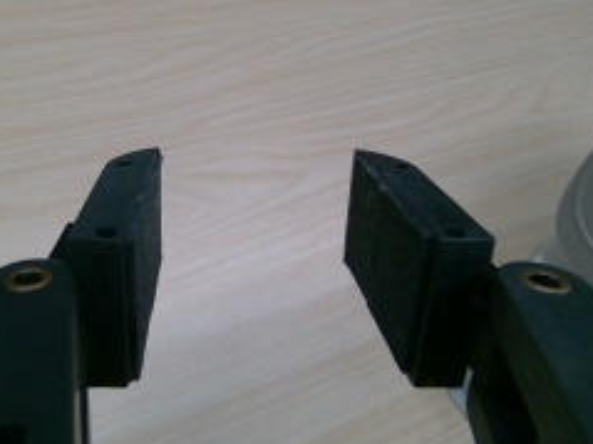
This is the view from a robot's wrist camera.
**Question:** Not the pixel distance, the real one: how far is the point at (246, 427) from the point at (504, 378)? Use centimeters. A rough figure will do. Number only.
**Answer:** 17

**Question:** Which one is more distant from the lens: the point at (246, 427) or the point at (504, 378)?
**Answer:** point at (246, 427)

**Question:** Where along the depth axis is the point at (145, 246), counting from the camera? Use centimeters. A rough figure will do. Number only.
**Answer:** 9

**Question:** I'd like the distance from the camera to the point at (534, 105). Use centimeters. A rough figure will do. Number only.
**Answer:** 43

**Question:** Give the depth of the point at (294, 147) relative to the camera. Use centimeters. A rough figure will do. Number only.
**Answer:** 34

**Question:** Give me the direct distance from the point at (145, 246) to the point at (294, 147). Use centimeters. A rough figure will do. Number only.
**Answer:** 25

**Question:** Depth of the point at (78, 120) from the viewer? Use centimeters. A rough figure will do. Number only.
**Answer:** 30

